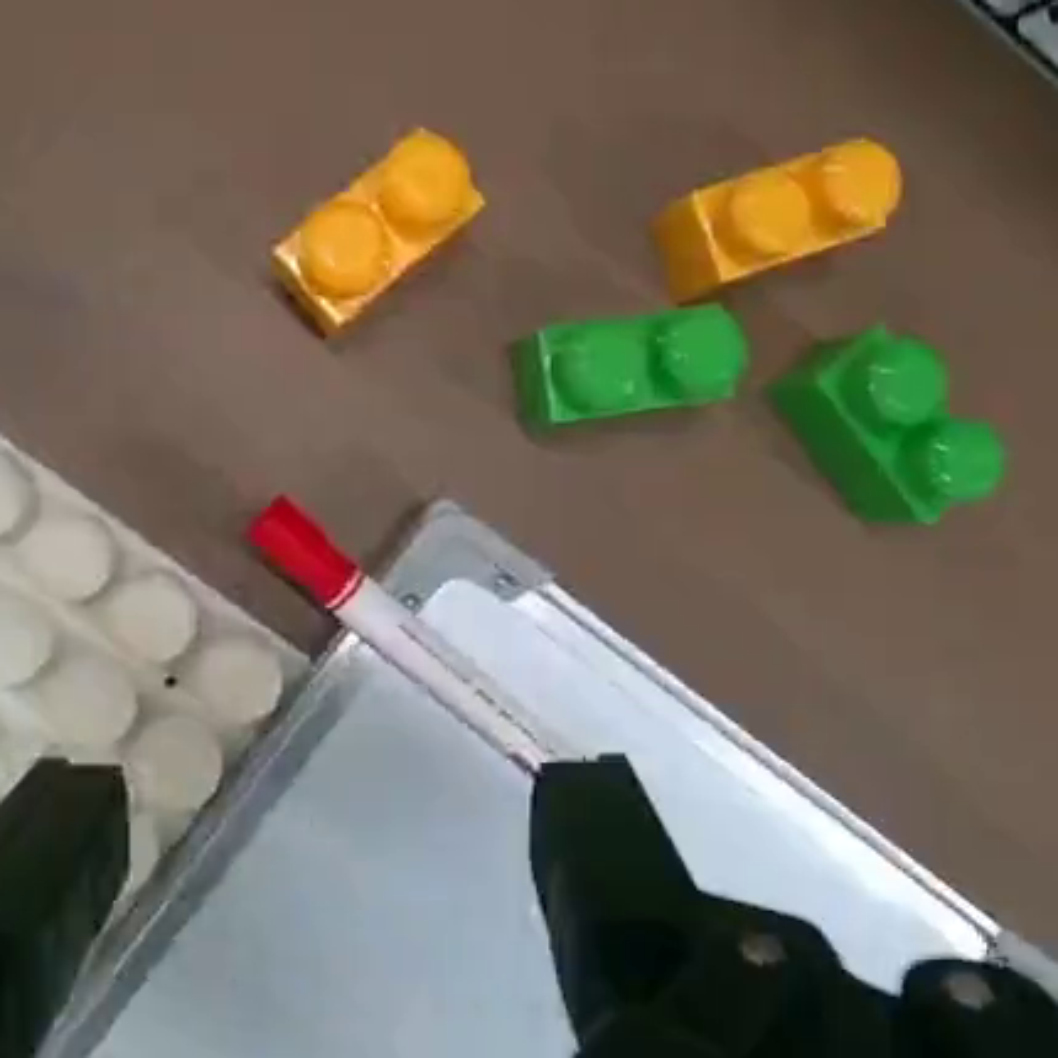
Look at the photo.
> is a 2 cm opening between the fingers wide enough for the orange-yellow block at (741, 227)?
nope
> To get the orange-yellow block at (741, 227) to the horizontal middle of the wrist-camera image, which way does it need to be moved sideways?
left
